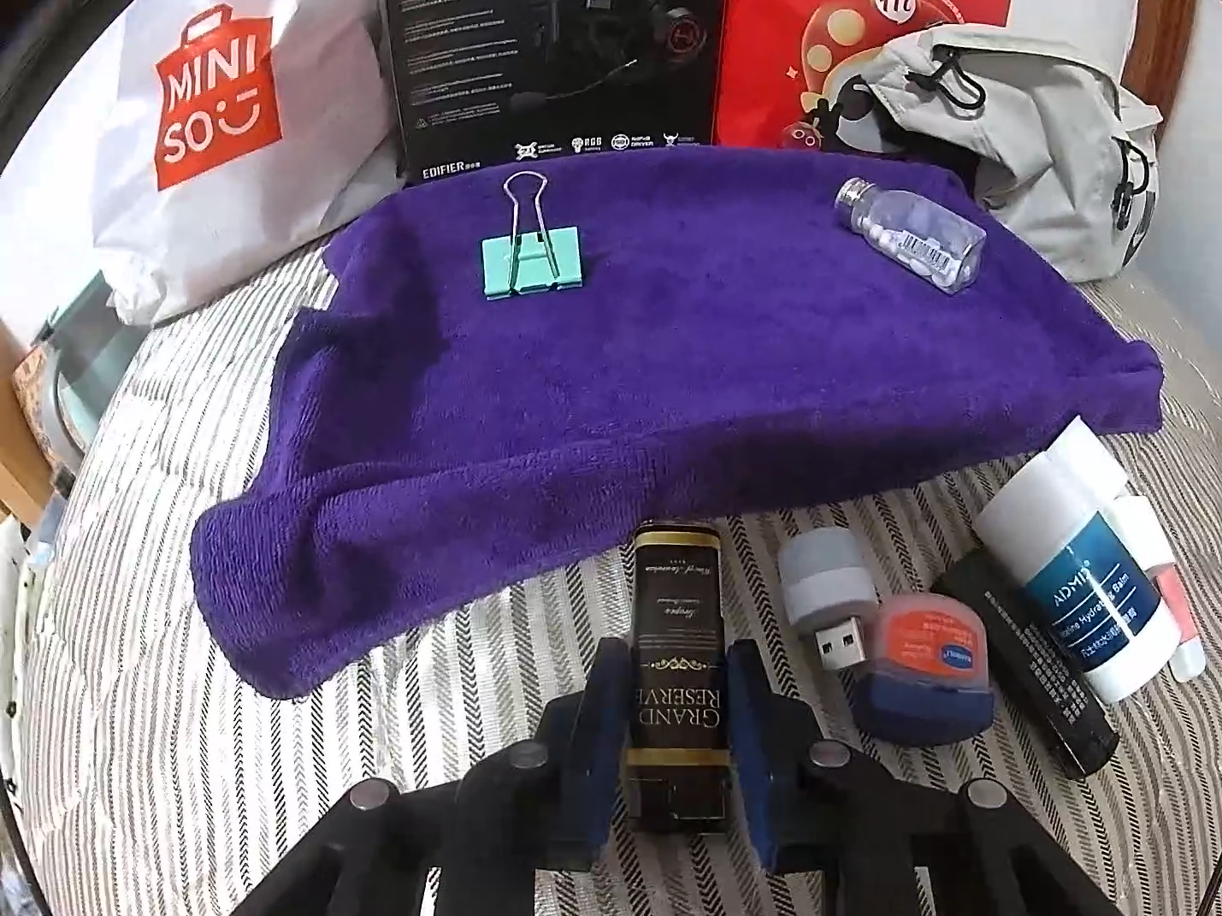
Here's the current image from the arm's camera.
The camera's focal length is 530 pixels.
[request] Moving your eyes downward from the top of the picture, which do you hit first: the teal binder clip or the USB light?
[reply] The teal binder clip
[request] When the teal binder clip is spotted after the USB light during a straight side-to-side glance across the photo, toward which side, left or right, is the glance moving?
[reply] Left
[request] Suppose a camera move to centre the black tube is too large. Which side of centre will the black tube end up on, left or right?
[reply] Left
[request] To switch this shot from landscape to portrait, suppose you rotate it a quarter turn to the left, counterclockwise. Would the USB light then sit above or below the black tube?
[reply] Below
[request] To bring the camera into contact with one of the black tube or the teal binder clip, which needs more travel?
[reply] The teal binder clip
